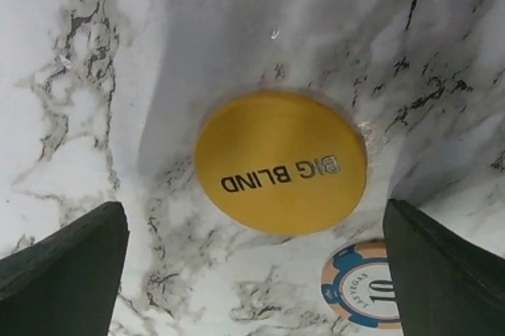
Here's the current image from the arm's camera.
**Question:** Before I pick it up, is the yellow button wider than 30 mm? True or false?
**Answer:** True.

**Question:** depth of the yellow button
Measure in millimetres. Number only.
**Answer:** 141

